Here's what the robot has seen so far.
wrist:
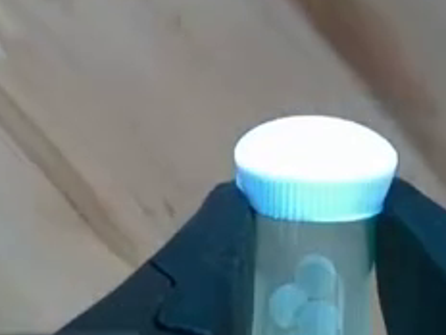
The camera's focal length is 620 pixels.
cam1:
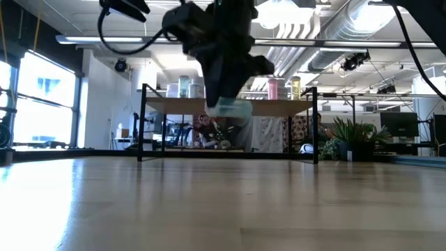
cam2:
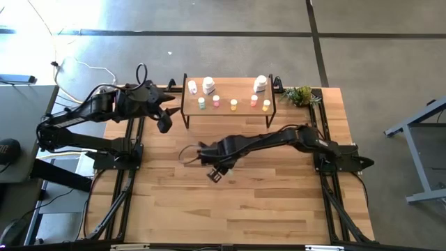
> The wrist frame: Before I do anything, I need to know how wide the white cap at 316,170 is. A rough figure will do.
25 mm, roughly.
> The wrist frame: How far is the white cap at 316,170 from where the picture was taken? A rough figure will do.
Its depth is about 95 mm.
